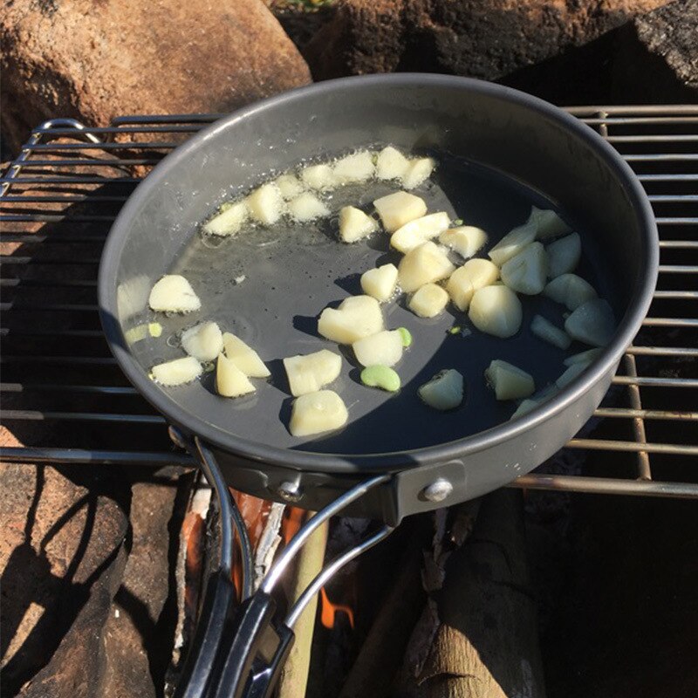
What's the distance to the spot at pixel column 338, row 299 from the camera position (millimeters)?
~413 millimeters
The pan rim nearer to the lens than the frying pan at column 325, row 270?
yes
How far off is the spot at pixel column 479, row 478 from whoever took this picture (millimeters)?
~334 millimeters
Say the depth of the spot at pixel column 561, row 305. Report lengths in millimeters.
~401 millimeters
